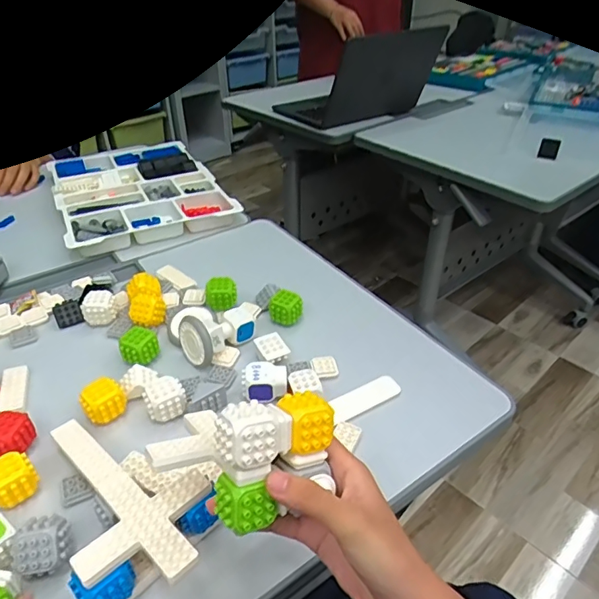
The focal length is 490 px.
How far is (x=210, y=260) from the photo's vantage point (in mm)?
730

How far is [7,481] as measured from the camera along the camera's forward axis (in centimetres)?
39.8

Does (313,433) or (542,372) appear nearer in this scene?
(313,433)

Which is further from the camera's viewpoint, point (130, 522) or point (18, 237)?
point (18, 237)

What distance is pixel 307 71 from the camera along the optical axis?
5.735 ft

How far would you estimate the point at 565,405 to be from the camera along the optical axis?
1.283m

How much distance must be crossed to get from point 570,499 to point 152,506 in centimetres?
106.9

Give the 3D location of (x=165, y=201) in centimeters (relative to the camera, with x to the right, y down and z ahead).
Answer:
(-22.2, -16.3, 81.1)

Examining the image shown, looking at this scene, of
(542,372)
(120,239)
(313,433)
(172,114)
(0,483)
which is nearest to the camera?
(313,433)

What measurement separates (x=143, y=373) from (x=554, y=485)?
1042mm

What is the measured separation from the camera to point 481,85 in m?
1.434

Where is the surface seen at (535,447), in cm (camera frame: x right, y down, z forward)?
(58.2, 36.5, 120.3)

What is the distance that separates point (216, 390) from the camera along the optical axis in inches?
19.05

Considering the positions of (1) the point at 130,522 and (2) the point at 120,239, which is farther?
(2) the point at 120,239

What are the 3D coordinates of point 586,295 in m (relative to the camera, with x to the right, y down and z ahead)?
(0.915, -0.014, 1.553)

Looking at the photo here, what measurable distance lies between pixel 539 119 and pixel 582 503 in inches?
35.54

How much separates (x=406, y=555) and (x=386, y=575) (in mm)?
18

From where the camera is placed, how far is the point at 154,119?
242.9cm

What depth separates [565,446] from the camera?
120.1 cm

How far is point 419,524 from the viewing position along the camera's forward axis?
1.074m

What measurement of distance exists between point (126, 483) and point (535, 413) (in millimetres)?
1187

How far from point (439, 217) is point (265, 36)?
1.900 meters

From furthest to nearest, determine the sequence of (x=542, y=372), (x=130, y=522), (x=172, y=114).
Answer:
(x=172, y=114) → (x=542, y=372) → (x=130, y=522)
